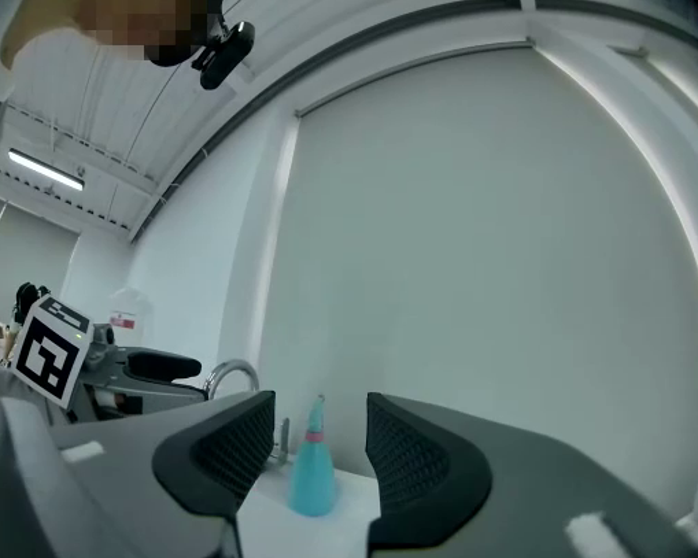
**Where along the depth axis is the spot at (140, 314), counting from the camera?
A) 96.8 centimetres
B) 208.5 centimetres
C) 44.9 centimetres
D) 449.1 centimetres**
A)

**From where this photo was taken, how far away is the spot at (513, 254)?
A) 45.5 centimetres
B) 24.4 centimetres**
A)

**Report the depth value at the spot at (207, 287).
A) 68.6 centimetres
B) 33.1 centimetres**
A)

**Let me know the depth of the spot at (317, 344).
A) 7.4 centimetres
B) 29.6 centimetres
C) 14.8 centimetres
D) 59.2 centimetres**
D)

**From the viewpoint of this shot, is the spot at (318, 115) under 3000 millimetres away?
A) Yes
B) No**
A)

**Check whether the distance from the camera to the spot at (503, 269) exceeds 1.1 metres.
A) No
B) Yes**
A)

